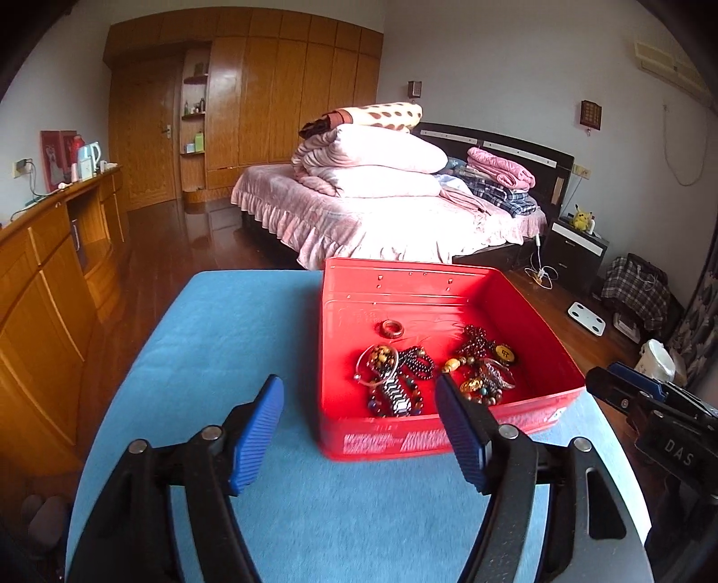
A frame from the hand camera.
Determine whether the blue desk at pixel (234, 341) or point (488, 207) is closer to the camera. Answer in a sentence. Of point (488, 207) and the blue desk at pixel (234, 341), the one nearer the lens is the blue desk at pixel (234, 341).
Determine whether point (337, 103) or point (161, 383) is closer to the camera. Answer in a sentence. Of point (161, 383) and point (337, 103), the one nearer the lens is point (161, 383).
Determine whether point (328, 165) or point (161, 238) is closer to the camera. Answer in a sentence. Of point (161, 238) and point (328, 165), the one nearer the lens is point (328, 165).
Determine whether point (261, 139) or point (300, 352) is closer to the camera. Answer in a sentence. Of point (300, 352) and point (261, 139), the one nearer the lens is point (300, 352).
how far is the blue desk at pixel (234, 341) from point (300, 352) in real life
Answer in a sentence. The distance from point (300, 352) to the blue desk at pixel (234, 341) is 0.08m.
